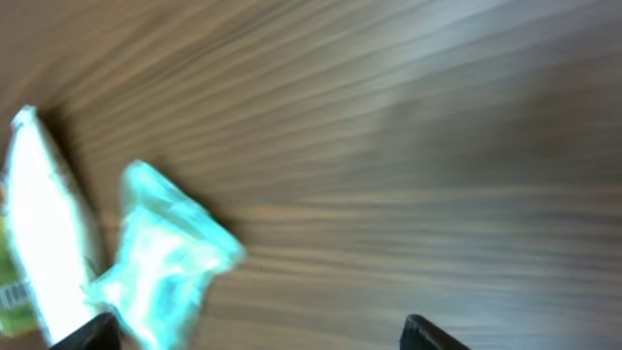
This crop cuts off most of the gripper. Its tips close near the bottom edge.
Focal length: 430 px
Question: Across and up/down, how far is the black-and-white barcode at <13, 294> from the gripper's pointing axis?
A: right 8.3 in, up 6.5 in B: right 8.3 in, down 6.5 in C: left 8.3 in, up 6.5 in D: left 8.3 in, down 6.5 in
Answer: D

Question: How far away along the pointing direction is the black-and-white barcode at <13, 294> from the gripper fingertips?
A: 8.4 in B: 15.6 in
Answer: A

